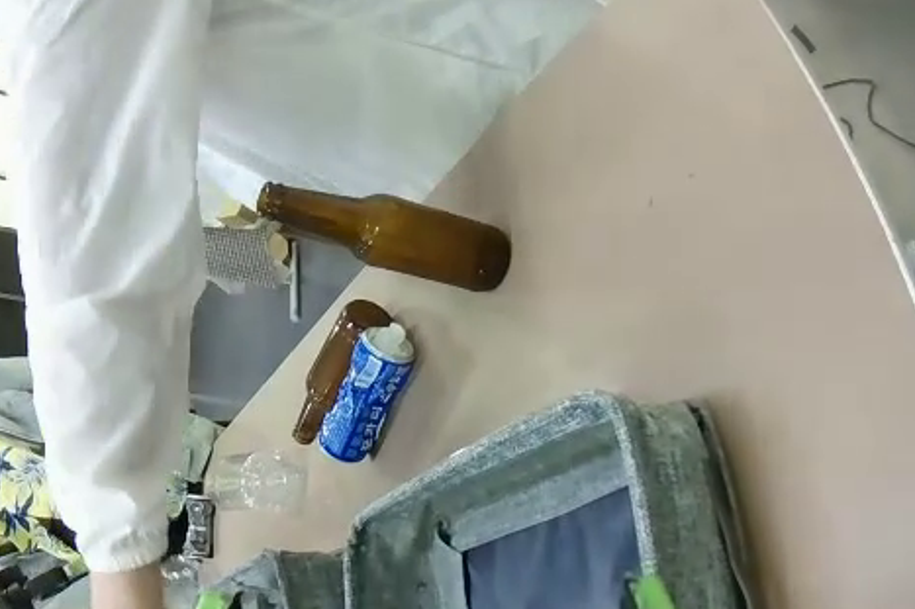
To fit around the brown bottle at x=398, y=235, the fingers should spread 51 millimetres.
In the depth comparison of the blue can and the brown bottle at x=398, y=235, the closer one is the brown bottle.
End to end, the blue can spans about 141 millimetres.
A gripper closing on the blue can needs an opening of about 48 millimetres.
